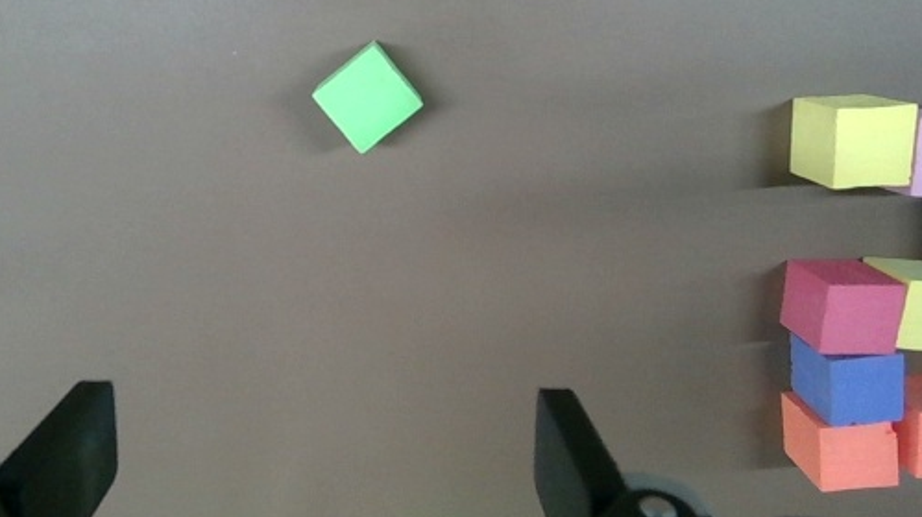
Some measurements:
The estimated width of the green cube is 2.5 in.
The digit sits 20.9 in from the camera.
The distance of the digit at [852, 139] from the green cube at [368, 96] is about 14.3 in.
